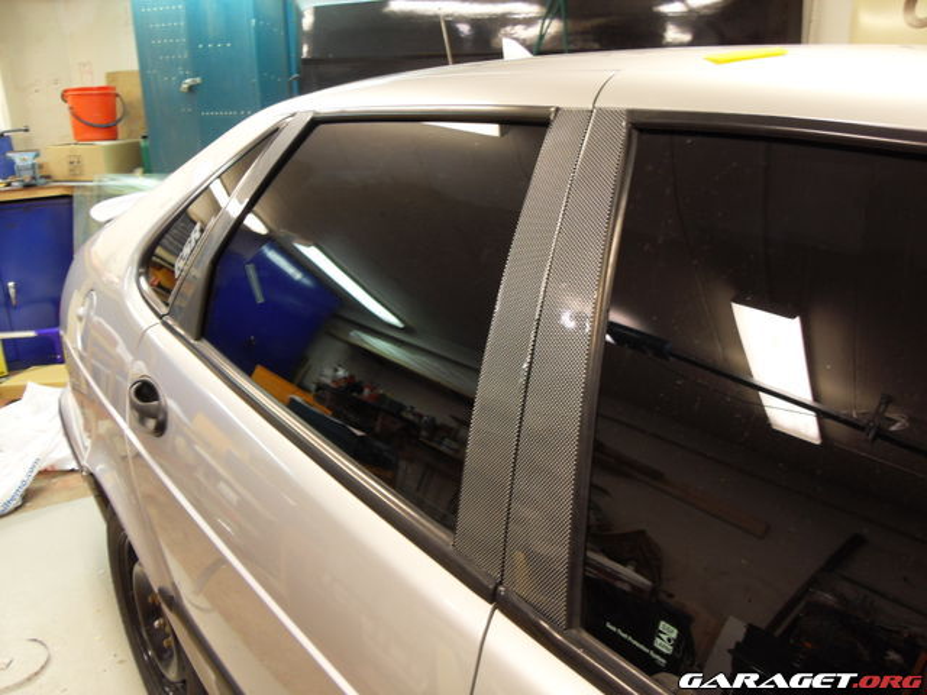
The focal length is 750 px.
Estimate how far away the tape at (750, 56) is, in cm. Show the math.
Endpoints: (706, 60), (786, 49)
Actual span ≈ 9.2 cm
Apparent span = √((786 − 706)² + (60 − 49)²) = 81 px
Depth = focal length × actual span / apparent span = 750 × 9.2 / 81 = 85.2 cm
